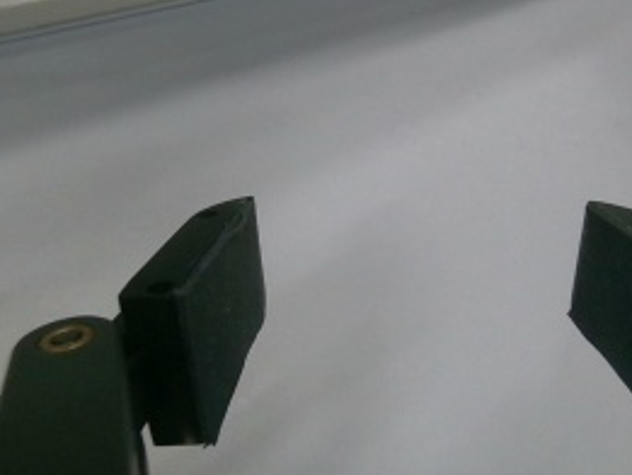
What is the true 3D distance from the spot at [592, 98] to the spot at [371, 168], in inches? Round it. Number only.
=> 5
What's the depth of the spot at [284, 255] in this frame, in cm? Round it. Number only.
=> 18
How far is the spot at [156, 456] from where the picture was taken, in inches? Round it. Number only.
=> 5
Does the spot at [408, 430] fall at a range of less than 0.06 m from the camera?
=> no
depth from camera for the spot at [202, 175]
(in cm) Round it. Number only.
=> 19
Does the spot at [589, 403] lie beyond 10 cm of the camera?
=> yes
